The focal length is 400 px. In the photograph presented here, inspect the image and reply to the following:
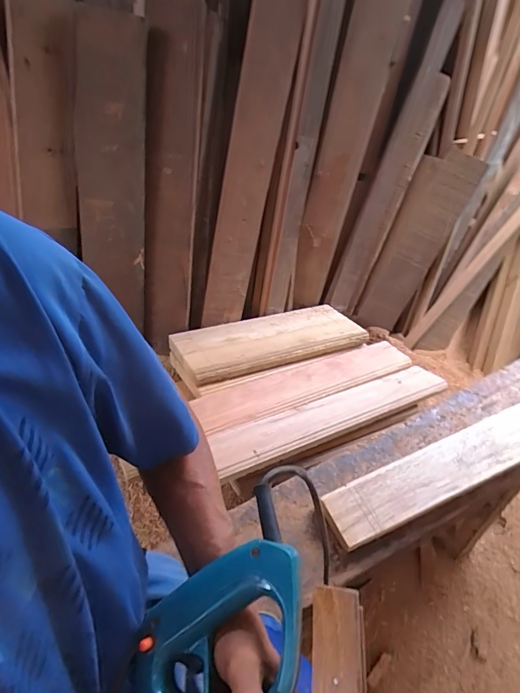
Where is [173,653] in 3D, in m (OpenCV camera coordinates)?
(-0.070, 0.248, 0.320)

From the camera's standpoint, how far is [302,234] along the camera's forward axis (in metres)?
1.10

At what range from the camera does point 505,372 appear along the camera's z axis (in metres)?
0.84

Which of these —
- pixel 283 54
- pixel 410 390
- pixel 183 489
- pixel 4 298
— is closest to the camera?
pixel 4 298

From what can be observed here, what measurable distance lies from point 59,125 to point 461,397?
3.147 feet

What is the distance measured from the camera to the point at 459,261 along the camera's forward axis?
1.23m

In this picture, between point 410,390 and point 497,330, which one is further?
point 497,330

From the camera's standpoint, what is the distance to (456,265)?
48.47 inches

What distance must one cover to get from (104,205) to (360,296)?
2.460ft

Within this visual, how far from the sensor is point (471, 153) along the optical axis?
1016mm

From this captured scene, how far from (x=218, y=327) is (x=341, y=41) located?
2.684 feet

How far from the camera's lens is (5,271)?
0.683 feet

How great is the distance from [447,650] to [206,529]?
97.2 cm

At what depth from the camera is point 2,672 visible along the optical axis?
0.733 feet

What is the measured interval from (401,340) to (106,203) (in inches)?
37.48

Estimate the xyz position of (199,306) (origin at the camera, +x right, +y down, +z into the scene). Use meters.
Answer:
(-0.171, -0.114, 1.115)

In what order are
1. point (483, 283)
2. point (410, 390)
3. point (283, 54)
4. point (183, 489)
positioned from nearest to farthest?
point (183, 489), point (410, 390), point (283, 54), point (483, 283)

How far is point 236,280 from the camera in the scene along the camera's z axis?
1041 mm

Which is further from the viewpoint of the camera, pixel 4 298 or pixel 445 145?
pixel 445 145

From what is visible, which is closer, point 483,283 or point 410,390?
point 410,390

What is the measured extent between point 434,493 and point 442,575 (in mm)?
568

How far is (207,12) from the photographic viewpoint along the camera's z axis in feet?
2.55

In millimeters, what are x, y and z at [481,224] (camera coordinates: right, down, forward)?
(660, -364, 1183)
